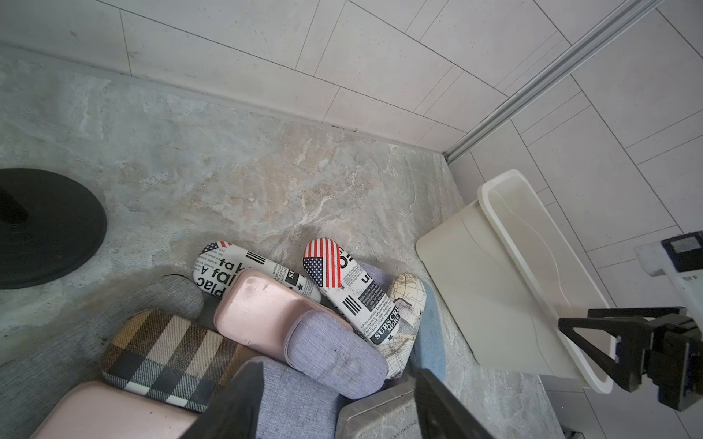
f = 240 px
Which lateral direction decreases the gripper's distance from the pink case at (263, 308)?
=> left
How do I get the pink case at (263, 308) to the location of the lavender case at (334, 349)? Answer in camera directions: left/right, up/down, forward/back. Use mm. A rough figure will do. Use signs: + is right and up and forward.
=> [77, -42, -1]
